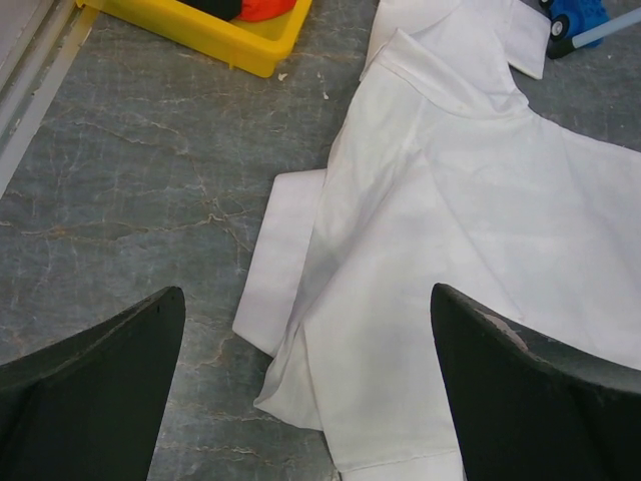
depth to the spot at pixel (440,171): 441 mm
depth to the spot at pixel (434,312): 145 mm
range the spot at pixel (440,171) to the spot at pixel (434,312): 321 mm
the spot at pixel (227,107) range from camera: 410 mm
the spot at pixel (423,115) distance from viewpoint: 443 mm
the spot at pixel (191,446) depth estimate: 332 mm
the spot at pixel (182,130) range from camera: 394 mm
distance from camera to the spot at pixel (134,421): 105 mm
